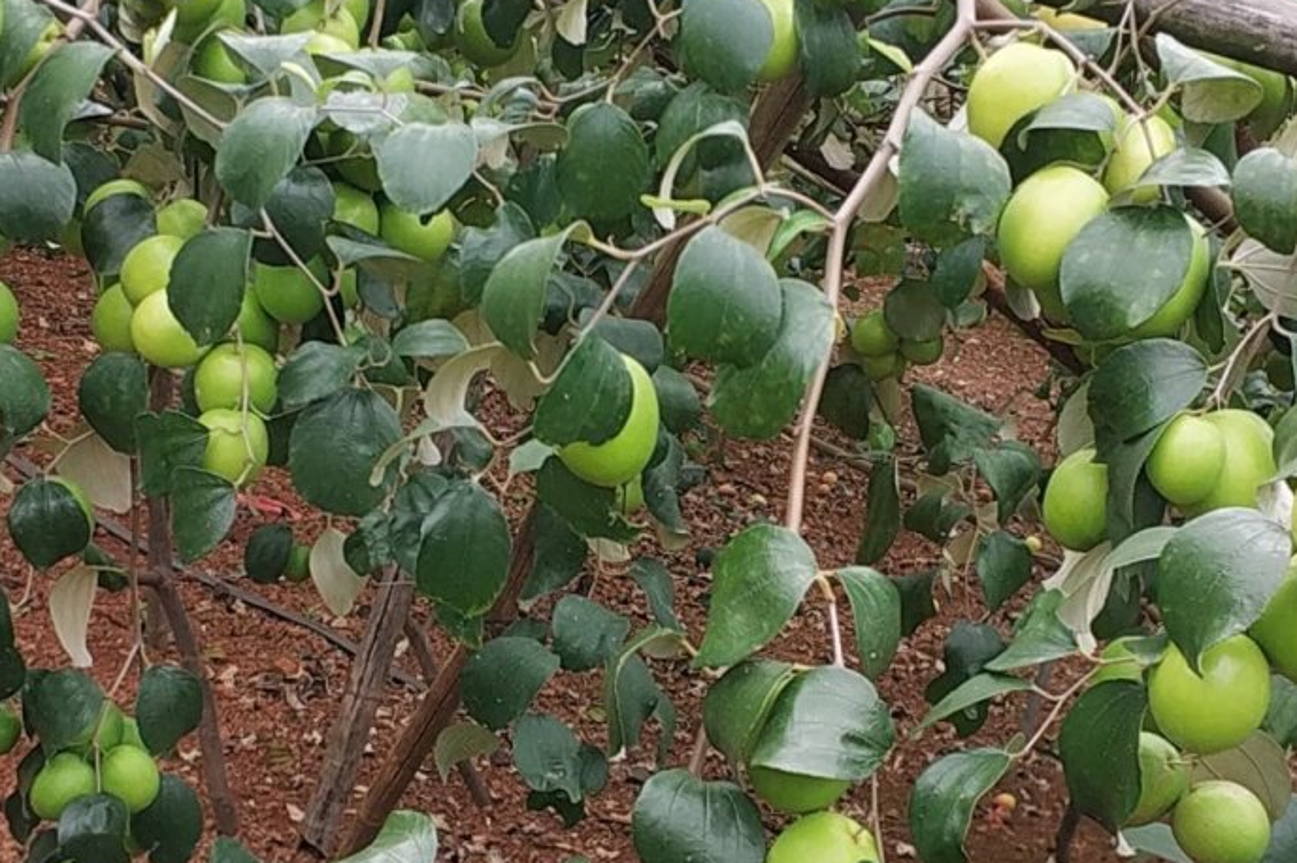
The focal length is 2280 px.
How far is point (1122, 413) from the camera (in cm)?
77.5
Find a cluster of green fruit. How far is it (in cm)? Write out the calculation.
Location: (1279, 637)
Edges: (1192, 856), (1267, 426)
Apparent size = √((1267 - 1192)² + (856 - 426)²) = 436 px
Physical size ≈ 13.6 cm
Depth = focal length × physical size / apparent size = 2280 × 13.6 / 436 = 71.1 cm
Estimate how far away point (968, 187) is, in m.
0.785
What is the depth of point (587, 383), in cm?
76.1
